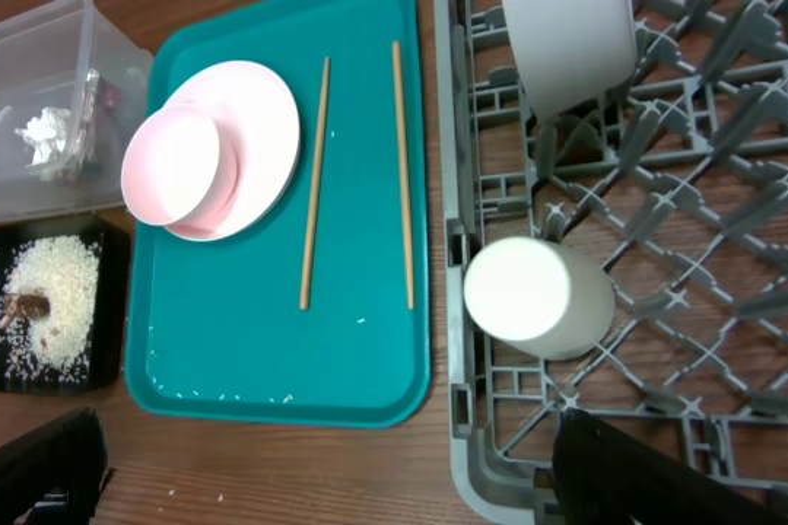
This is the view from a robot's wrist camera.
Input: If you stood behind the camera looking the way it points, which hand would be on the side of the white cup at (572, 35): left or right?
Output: Right.
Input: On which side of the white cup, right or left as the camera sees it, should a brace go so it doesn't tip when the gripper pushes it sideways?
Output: Right.
